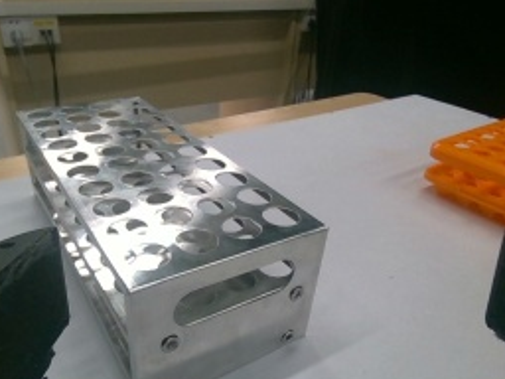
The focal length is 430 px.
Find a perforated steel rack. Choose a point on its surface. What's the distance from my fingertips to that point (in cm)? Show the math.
Where the fingertips would meet: at (268, 242), depth ≈ 11.2 cm
Perforated steel rack: at (194, 249), depth ≈ 18.7 cm
Ahead = object depth - fingertip depth = 18.7 - 11.2 = 7.5 cm
Right of the fingertips ≈ -2.5 cm
Down from the fingertips ≈ 0.5 cm
Total distance = √(ahead² + right² + down²) = √(7.5² + (-2.5)² + 0.5²) = 7.9 cm
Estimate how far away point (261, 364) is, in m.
0.227
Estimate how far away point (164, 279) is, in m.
0.170
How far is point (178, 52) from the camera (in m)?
1.670
